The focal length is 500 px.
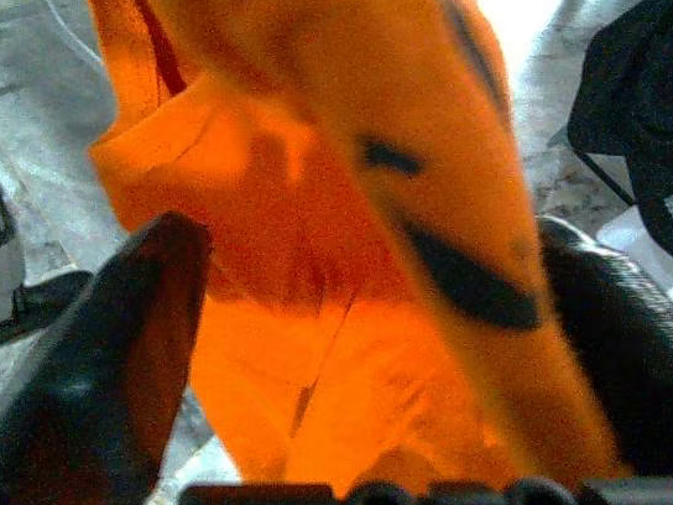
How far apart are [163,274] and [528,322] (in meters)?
0.05

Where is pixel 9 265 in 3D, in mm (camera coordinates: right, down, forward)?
(-334, 13, 504)

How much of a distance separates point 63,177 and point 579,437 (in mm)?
907

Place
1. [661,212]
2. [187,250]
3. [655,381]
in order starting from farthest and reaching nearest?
[661,212] > [187,250] > [655,381]

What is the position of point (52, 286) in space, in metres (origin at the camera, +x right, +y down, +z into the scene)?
(-0.424, 0.051, 0.740)

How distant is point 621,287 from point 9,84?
1.03 meters

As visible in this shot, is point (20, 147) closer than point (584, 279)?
No

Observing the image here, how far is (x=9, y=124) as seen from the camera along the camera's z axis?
32.40 inches

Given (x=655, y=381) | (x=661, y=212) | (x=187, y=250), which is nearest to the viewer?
(x=655, y=381)

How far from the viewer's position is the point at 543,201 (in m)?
1.03

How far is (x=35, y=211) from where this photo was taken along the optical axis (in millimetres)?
787

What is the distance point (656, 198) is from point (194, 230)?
81.2 cm

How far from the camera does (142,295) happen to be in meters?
0.07

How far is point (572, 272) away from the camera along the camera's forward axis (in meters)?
0.07

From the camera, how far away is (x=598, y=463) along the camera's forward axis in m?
0.06

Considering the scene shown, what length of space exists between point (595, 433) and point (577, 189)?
112.0cm

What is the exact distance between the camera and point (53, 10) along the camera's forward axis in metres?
0.87

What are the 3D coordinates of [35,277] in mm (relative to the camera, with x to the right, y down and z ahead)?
(-460, 39, 756)

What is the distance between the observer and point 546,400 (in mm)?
67

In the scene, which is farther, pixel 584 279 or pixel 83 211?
pixel 83 211

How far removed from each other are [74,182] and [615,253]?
89.3 cm

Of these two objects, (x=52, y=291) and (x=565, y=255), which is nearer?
(x=565, y=255)

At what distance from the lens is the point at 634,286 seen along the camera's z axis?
2.63 inches
